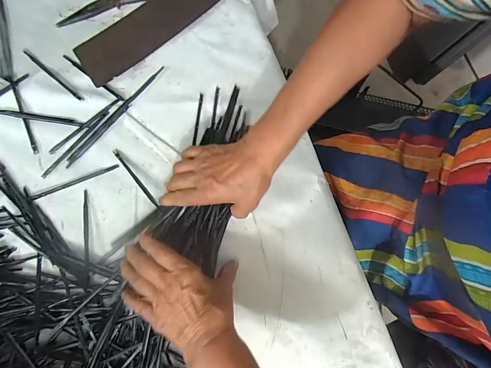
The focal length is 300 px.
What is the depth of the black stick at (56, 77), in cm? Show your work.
Opposite edges: (23, 49), (81, 100)
Real size ≈ 12.2 cm
Apparent size = √((81 − 23)² + (100 − 49)²) = 77 px
Distance = focal length × real size / apparent size = 300 × 12.2 / 77 = 47.5 cm
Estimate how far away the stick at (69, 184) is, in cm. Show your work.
Opposite edges: (30, 198), (118, 164)
Real size ≈ 13.9 cm
Apparent size = √((118 − 30)² + (198 − 164)²) = 94 px
Distance = focal length × real size / apparent size = 300 × 13.9 / 94 = 44.4 cm
